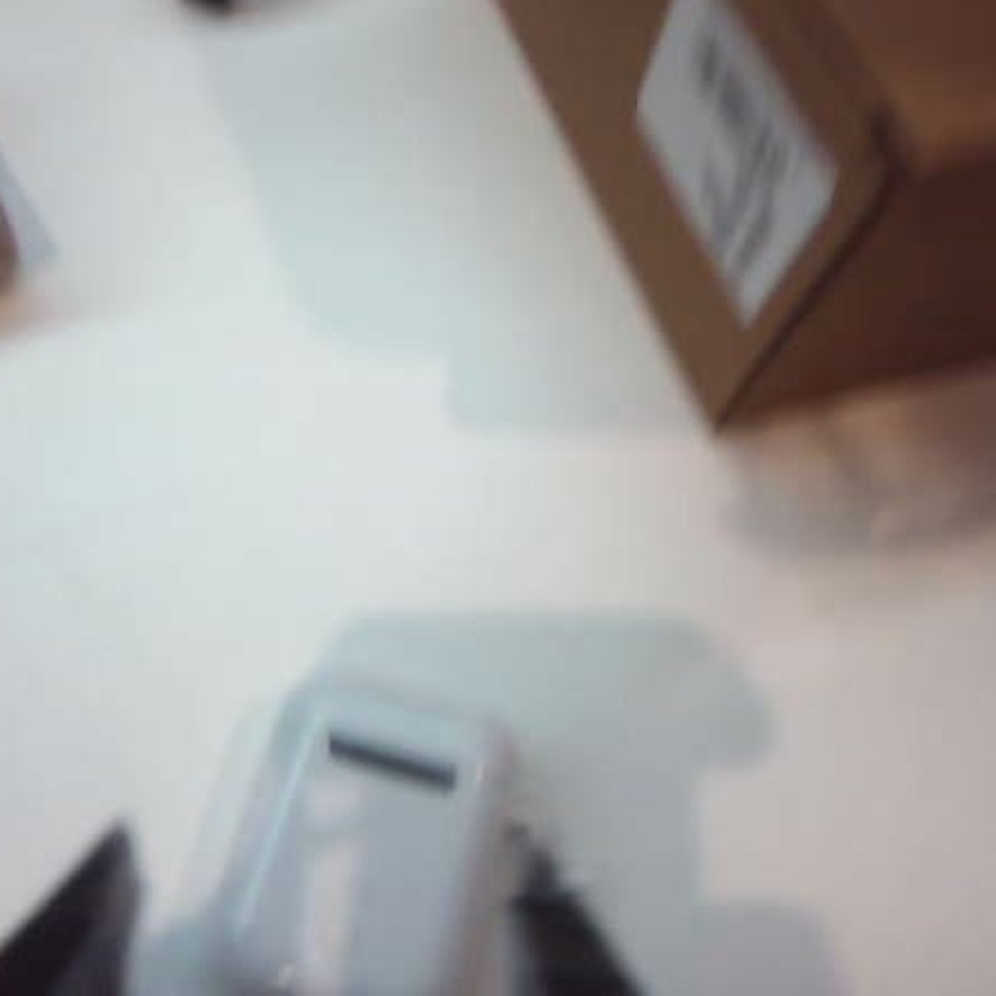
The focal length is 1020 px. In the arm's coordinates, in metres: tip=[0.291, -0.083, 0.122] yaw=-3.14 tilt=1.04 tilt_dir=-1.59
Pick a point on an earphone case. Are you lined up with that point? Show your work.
Earphone case: at (371, 853)
Where the gripper would land if lowered vertically: (333, 946)
Gap right in the image ≈ 0.005 m
Gap up in the image ≈ 0.013 m
Image right, in the arm's axes = (cos(yaw), sin(yaw)) = (cos(-3.14), sin(-3.14)) = (-1.000, -0.002)
Image up, in the arm's axes = (-sin(yaw), cos(yaw)) = (0.002, -1.000)
Move = gap right * image right + gap up * image up = 0.005 * (-1.000, -0.002) + 0.013 * (0.002, -1.000) = (-0.005, -0.013) m
Target = tip + move = (0.291, -0.083) + (-0.005, -0.013) = (0.286, -0.096) m
Distance to move = sqrt((-0.005)^2 + (-0.013)^2) = 0.014 m
Lined up (within 0.02 m)? 0.014 < 0.02, so yes
